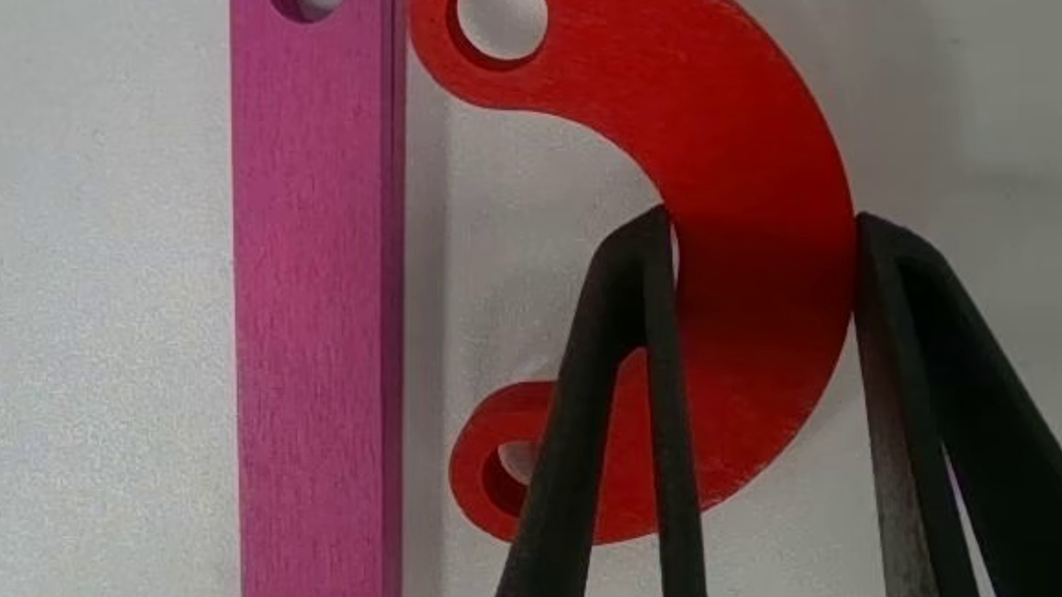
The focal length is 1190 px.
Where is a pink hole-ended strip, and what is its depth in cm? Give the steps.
Position in the image: (313, 423)
Edge pixels: (237, 423), (403, 423)
Apparent span = 403 - 237 = 166 px
Physical span ≈ 2.0 cm
Distance from the camera = focal length * physical span / apparent span = 1190 * 2.0 / 166 = 14.3 cm
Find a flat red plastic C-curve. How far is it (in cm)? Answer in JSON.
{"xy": [695, 204], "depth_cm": 12.2}
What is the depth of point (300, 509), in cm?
14.0
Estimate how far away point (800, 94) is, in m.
0.118
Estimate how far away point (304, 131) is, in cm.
13.5
